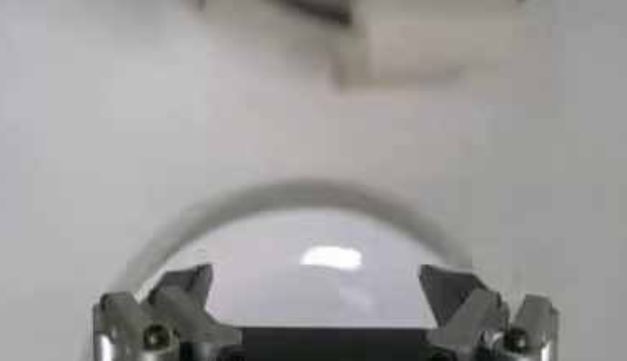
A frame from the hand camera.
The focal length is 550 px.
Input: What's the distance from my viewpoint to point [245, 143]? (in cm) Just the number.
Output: 43.2
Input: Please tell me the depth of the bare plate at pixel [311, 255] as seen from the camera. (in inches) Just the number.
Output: 16.6
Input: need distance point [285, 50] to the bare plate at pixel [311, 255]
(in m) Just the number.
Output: 0.168
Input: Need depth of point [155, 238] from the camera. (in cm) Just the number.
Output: 41.3
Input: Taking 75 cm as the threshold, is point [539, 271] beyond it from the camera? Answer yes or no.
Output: No
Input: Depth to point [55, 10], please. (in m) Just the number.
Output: 0.422
